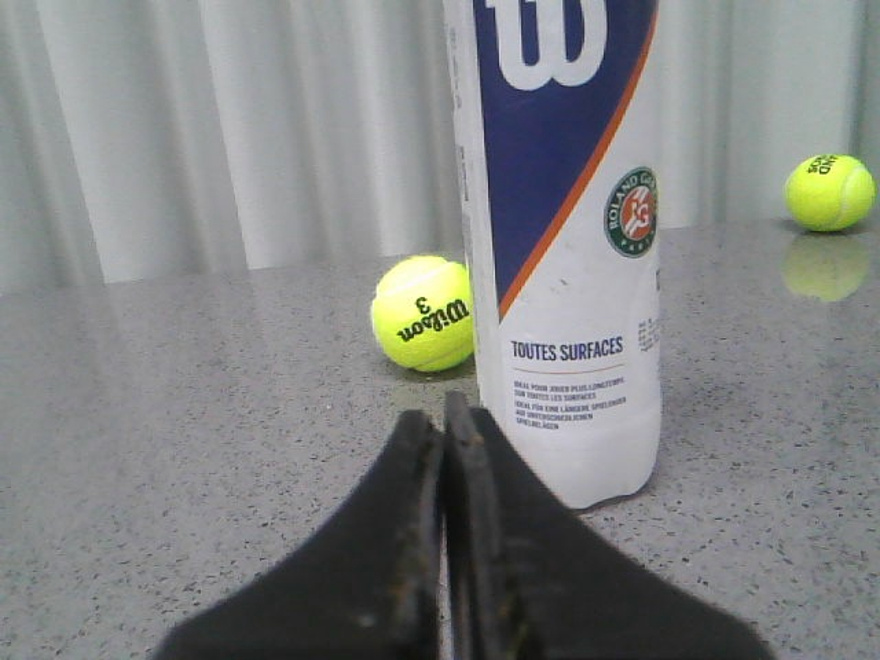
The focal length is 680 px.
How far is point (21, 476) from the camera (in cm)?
32.7
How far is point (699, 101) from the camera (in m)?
0.623
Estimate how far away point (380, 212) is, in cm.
64.6
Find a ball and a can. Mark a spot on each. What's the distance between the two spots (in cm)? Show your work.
Ball: pixel (422, 303), depth: about 36.0 cm
Can: pixel (554, 76), depth: about 20.5 cm
Difference across the image: about 8.1 cm
Depth difference = 36.0 - 20.5 = 15.5 cm
Straight-line distance = sqrt(difference across the image^2 + depth difference^2) = sqrt(8.1^2 + 15.5^2) = 17.5 cm
